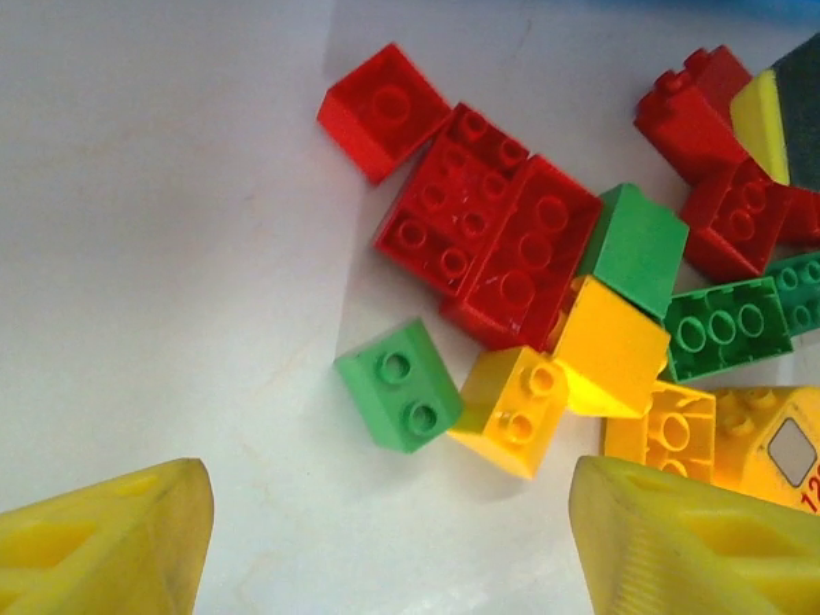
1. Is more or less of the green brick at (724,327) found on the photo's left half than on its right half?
Less
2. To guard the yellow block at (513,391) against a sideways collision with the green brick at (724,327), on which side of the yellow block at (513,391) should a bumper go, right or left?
Right
